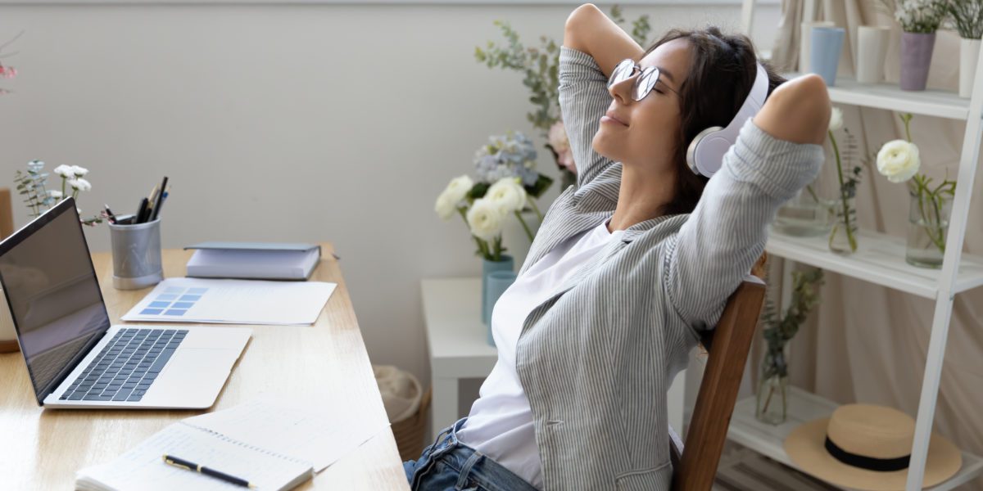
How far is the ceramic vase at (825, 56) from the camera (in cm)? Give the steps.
Edge pixels: (838, 27), (828, 86)
Actual span across the view ≈ 12.3 cm
Span in pixels = √((838 - 828)² + (86 - 27)²) = 60 px
Focal length ≈ 980 px
Depth = focal length · actual span / span in pixels = 980 · 12.3 / 60 = 200.9 cm
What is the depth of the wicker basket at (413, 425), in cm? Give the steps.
Edge pixels: (423, 392), (416, 459)
Actual span across the view ≈ 15.9 cm
Span in pixels = √((423 - 416)² + (459 - 392)²) = 67 px
Depth = focal length · actual span / span in pixels = 980 · 15.9 / 67 = 232.6 cm
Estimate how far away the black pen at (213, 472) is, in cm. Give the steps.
Edge pixels: (162, 457), (253, 486)
Actual span across the view ≈ 10.1 cm
Span in pixels = √((253 - 162)² + (486 - 457)²) = 96 px
Depth = focal length · actual span / span in pixels = 980 · 10.1 / 96 = 103.1 cm
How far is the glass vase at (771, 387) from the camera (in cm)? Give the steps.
Edge pixels: (775, 351), (770, 424)
Actual span across the view ≈ 17.3 cm
Span in pixels = √((775 - 770)² + (424 - 351)²) = 73 px
Depth = focal length · actual span / span in pixels = 980 · 17.3 / 73 = 232.2 cm
